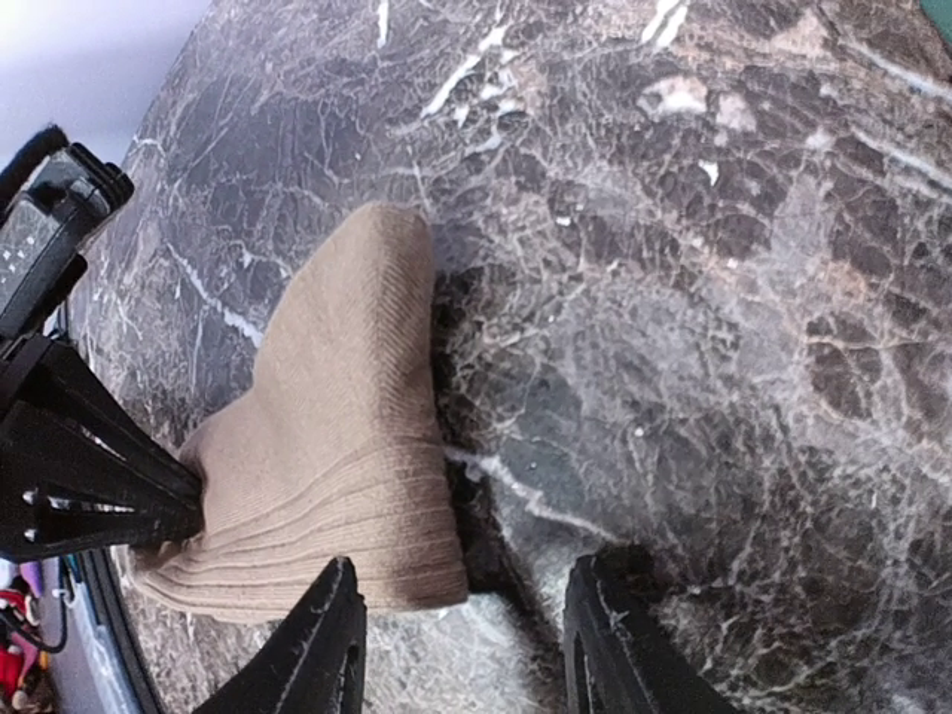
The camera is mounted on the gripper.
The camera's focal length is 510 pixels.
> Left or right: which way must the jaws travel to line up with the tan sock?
My answer: left.
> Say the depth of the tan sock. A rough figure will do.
Somewhere near 13 centimeters.
